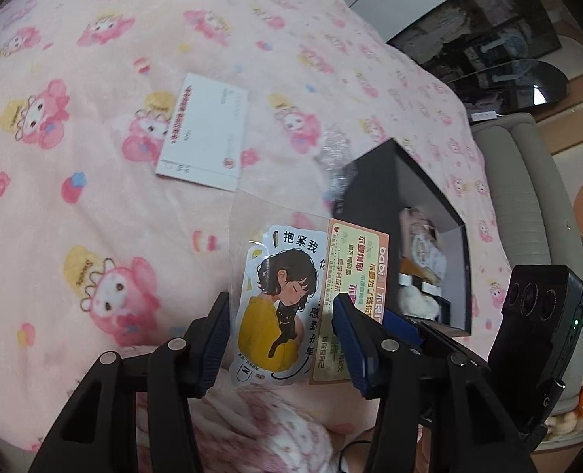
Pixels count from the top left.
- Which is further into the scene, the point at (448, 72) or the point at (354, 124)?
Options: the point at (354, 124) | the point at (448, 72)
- the point at (448, 72)
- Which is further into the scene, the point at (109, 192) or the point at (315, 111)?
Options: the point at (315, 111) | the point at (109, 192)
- the point at (315, 111)
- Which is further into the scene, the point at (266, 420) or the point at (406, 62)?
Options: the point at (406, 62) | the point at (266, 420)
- the point at (406, 62)
